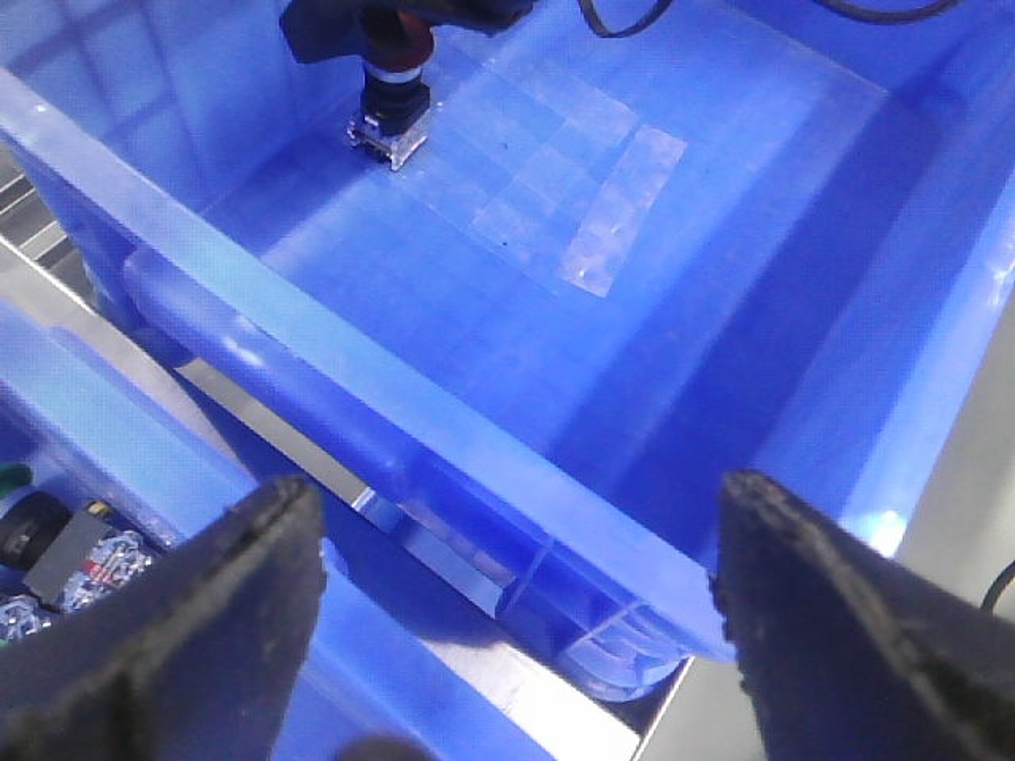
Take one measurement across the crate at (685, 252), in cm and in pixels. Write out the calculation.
Actual size: about 32.2 cm
Edge pixels: (151, 349), (982, 349)
Apparent size = 982 - 151 = 831 px
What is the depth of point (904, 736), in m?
0.070
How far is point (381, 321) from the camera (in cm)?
39.1
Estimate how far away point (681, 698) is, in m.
0.314
